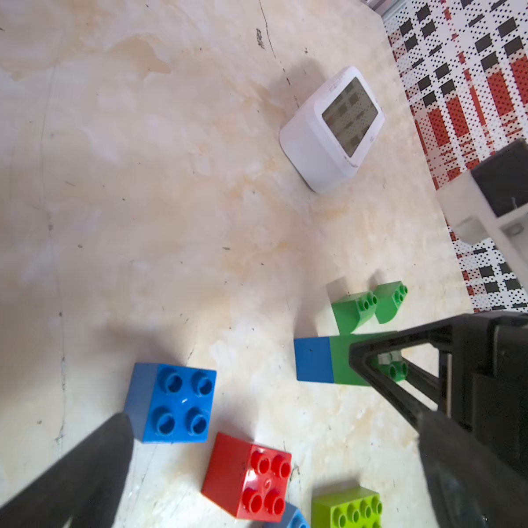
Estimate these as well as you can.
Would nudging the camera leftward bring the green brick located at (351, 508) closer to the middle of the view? no
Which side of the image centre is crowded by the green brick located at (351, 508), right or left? right
